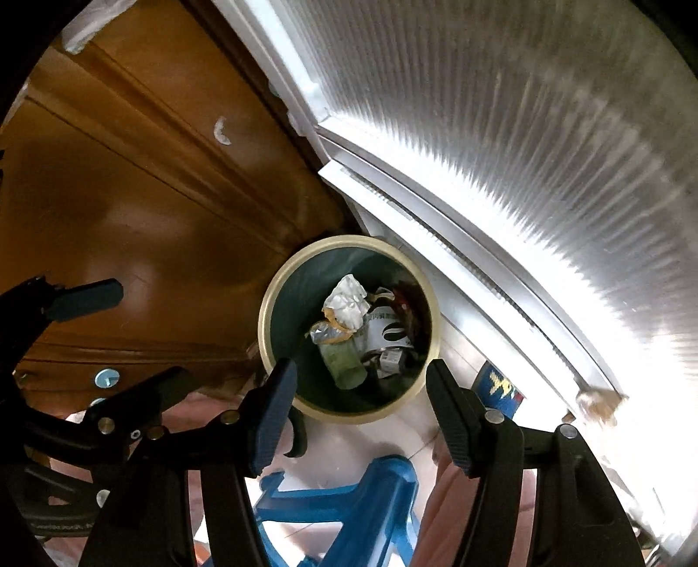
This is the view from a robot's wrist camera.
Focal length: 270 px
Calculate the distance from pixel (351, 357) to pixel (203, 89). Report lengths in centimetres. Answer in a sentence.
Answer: The real-world distance between pixel (351, 357) and pixel (203, 89) is approximately 38.9 centimetres.
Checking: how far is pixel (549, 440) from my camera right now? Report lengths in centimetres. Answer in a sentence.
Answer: The range from the camera to pixel (549, 440) is 6.0 centimetres.
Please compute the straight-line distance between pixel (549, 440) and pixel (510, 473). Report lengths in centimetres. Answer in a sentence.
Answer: Taking depth into account, pixel (549, 440) and pixel (510, 473) are 2.7 centimetres apart.
